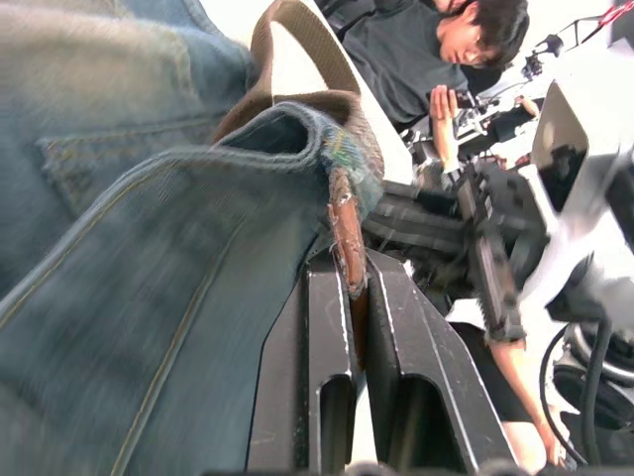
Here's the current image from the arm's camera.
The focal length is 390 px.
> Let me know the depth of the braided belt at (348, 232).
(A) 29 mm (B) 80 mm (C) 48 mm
B
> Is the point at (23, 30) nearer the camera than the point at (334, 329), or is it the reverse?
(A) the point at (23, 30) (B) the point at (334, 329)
B
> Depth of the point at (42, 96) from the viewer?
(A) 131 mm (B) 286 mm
A
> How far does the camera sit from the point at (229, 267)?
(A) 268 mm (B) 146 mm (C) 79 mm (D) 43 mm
B
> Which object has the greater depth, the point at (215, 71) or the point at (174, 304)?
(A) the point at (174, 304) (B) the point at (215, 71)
B
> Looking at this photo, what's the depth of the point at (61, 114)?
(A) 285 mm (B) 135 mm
B
